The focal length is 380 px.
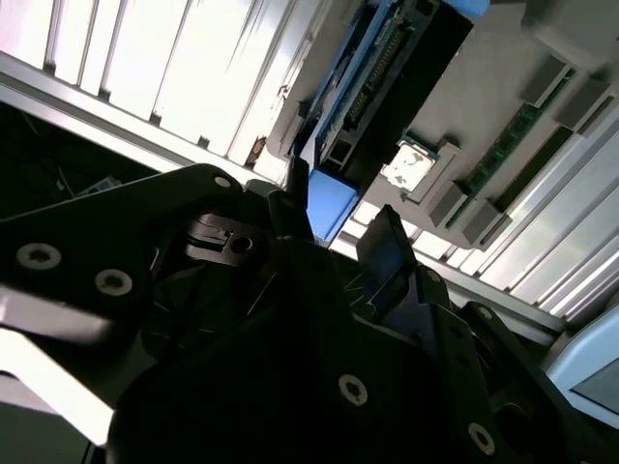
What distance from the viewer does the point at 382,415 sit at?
0.064 metres

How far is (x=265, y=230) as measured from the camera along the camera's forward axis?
110 millimetres

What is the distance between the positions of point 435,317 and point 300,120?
19.4cm

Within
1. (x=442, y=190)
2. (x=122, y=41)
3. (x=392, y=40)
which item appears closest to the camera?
(x=392, y=40)

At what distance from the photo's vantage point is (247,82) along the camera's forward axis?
0.282 m

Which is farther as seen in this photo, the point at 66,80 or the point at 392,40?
the point at 66,80

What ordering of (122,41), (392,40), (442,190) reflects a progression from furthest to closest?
(442,190) > (122,41) > (392,40)

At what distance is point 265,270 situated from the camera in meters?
0.103

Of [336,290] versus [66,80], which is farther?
[66,80]

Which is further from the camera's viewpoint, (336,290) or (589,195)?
(589,195)

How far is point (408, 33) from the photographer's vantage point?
0.125 metres

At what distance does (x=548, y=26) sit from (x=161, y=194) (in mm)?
143

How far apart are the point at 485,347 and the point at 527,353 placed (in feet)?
0.039

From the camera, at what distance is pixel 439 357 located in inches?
3.29

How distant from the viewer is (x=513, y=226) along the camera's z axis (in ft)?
1.125

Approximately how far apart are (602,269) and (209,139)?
0.384 metres

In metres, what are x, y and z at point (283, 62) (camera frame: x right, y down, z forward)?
(-0.018, -0.121, 0.275)

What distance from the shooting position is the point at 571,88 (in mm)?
268

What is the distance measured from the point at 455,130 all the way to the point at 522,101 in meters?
0.051

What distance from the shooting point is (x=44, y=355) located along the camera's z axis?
0.061 m

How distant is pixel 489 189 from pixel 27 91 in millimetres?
369

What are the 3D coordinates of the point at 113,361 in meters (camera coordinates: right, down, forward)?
(-0.033, 0.023, 0.065)

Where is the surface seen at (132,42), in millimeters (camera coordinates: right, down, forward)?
(-124, -133, 268)
